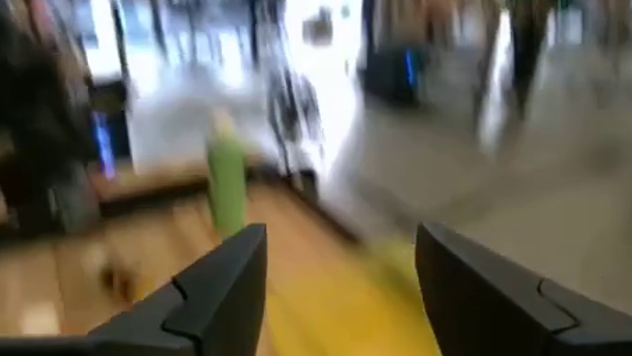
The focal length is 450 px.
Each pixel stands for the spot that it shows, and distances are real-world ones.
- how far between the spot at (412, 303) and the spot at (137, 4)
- 4323mm
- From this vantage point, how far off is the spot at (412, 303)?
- 537mm
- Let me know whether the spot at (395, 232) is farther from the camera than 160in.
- No
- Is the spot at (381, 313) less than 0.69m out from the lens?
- Yes
